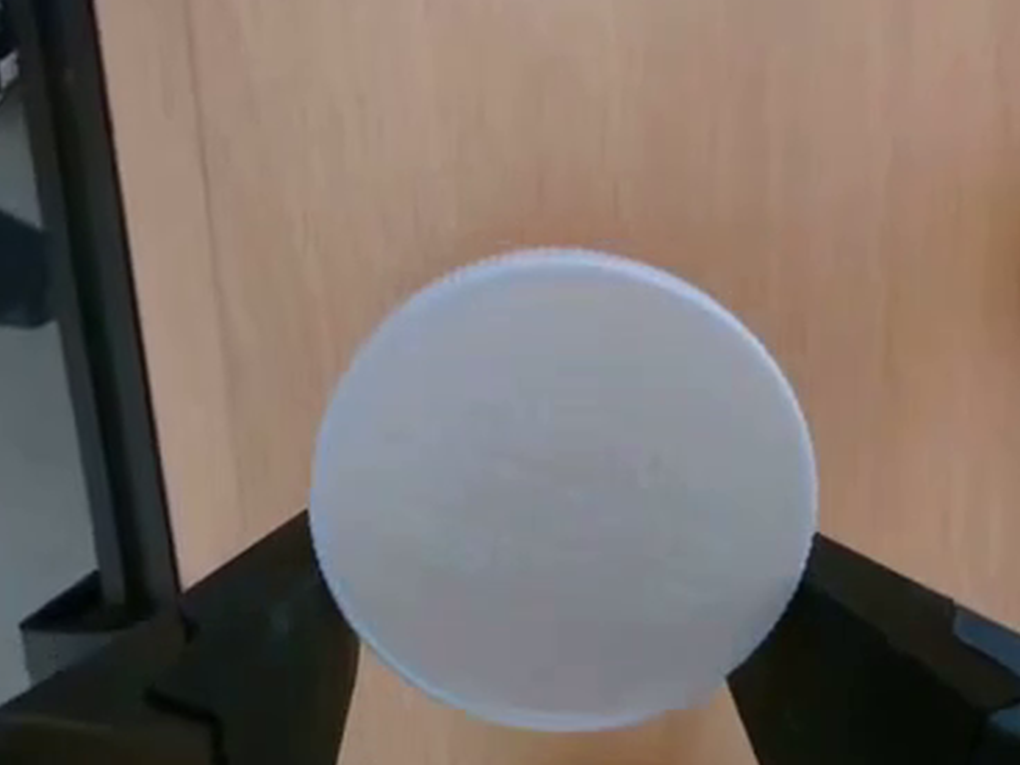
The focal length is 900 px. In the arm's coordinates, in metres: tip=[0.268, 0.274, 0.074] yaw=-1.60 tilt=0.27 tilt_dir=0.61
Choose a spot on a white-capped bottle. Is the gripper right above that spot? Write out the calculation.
White-capped bottle: at (566, 483)
Spot straight below the gripper: (545, 525)
Error right in the image: about 0.004 m
Error up in the image: about 0.014 m
Image right, in the arm's axes = (cos(yaw), sin(yaw)) = (cos(-1.60), sin(-1.60)) = (-0.029, -1.000)
Image up, in the arm's axes = (-sin(yaw), cos(yaw)) = (1.000, -0.029)
Move = error right * image right + error up * image up = 0.004 * (-0.029, -1.000) + 0.014 * (1.000, -0.029) = (0.014, -0.004) m
New position = tip + move = (0.268, 0.274) + (0.014, -0.004) = (0.282, 0.270) m
Distance to move = sqrt(0.014^2 + (-0.004)^2) = 0.015 m
Lined up (within 0.02 m)? 0.015 < 0.02, so yes
